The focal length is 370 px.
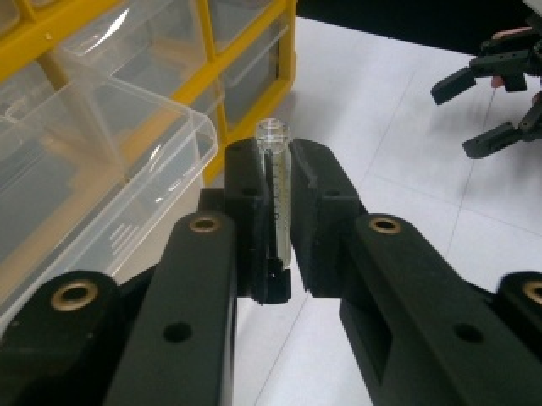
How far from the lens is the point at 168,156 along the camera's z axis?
0.137m

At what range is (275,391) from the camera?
267mm

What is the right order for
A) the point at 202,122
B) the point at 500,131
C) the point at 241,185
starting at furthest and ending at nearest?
the point at 500,131 > the point at 202,122 > the point at 241,185

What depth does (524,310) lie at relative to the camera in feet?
0.208

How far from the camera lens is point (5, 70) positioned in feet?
0.492

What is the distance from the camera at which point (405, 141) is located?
16.16 inches

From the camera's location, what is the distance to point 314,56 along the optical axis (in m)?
0.504

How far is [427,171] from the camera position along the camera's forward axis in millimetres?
385

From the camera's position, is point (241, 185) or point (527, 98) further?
point (527, 98)

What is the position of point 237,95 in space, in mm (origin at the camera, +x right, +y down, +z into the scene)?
(-34, -109, 370)

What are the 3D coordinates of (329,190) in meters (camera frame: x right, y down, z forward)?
(0.014, -0.003, 0.088)

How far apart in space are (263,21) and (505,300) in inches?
13.04

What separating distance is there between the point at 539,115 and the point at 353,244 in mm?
329

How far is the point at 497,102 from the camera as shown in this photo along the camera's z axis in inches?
17.54

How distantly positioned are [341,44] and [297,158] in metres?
0.477

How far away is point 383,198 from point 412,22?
44.3 cm

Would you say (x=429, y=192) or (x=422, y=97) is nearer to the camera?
(x=429, y=192)

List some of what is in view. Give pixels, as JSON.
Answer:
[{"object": "clear vial", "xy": [273, 192]}]
